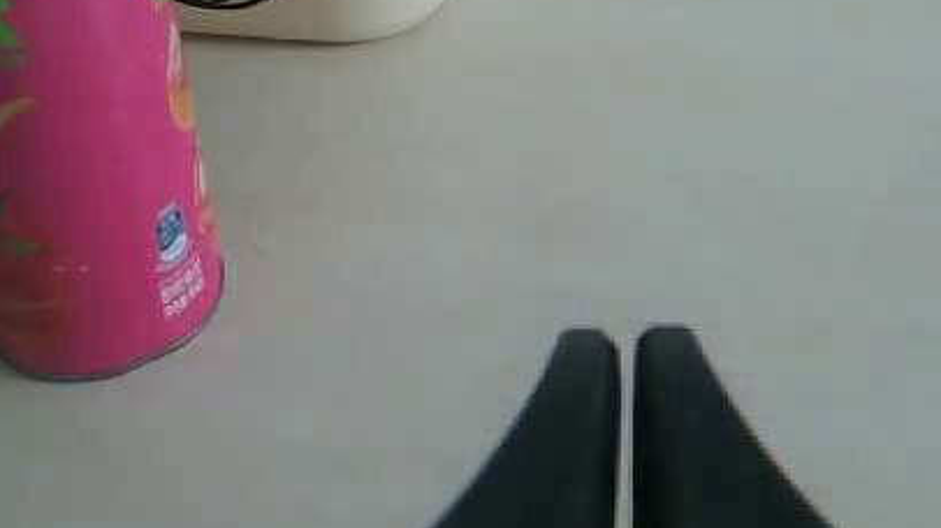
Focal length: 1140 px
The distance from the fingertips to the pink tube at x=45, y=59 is 8.1 in.
